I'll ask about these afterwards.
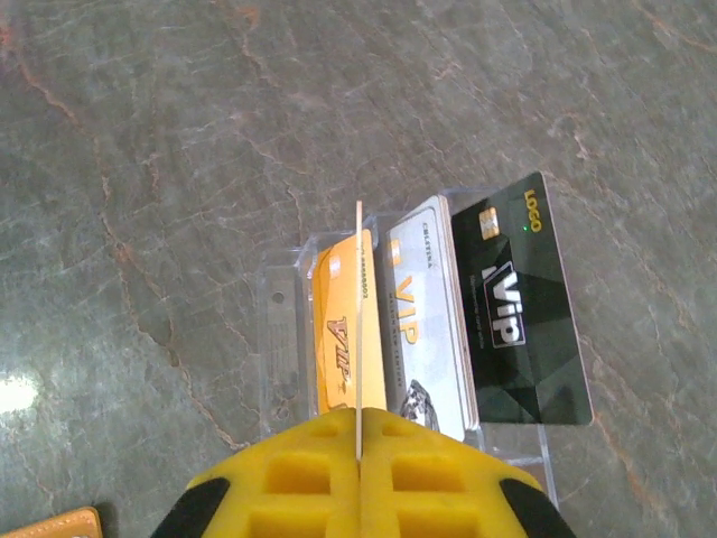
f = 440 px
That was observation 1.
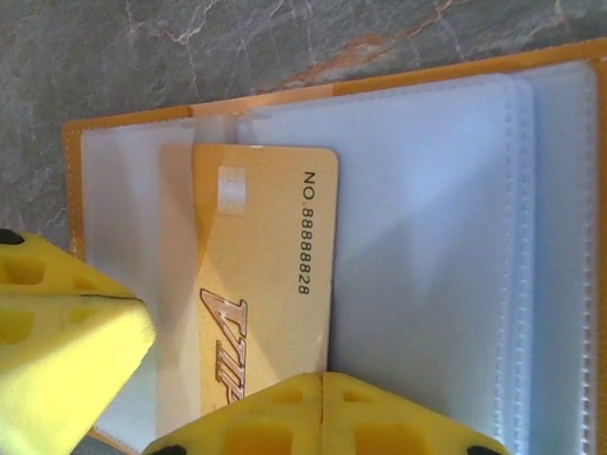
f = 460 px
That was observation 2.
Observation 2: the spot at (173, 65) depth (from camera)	12.9 centimetres
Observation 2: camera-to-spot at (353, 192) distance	8.7 centimetres
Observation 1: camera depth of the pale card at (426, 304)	16.9 centimetres
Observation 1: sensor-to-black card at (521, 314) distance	15.5 centimetres
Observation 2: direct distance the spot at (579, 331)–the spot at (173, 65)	11.7 centimetres
